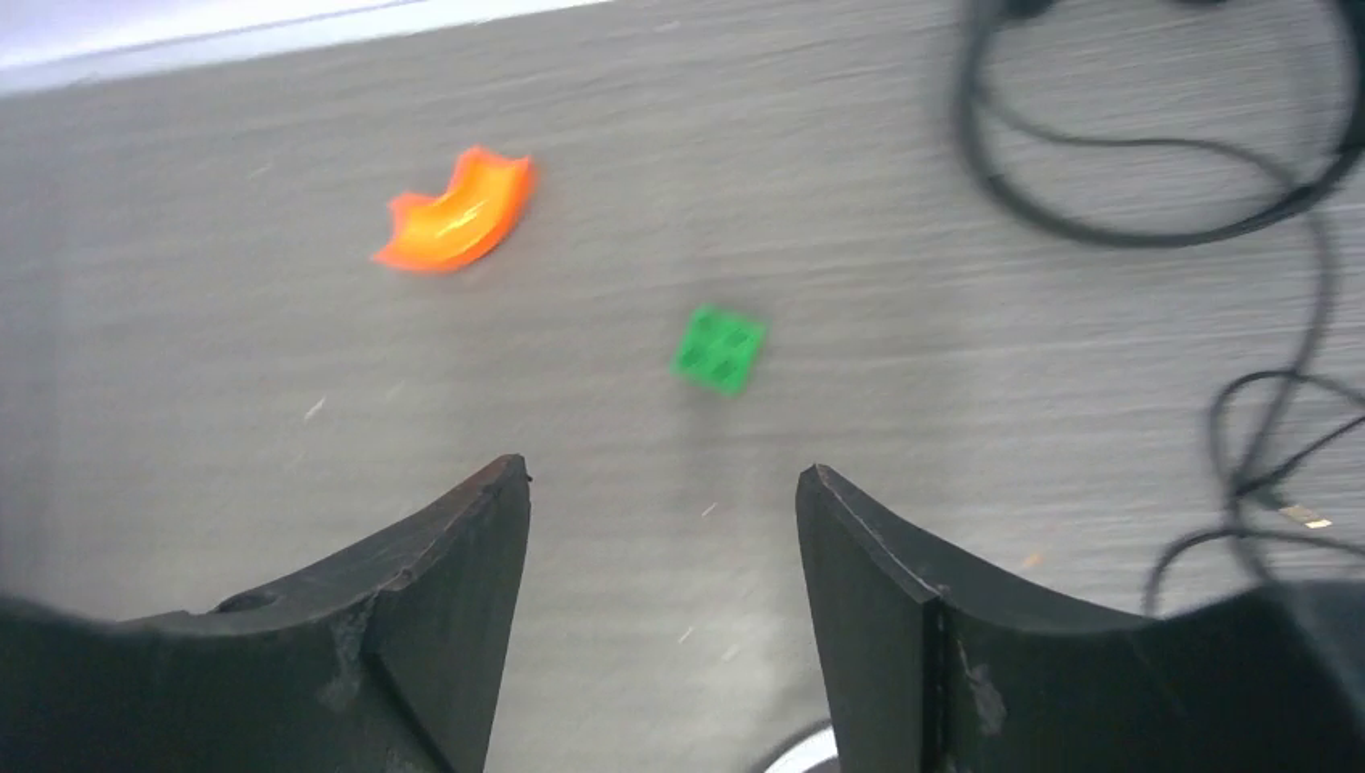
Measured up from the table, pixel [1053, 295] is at 0 mm.
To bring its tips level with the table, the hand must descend 176 mm.
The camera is 323 mm above the table.
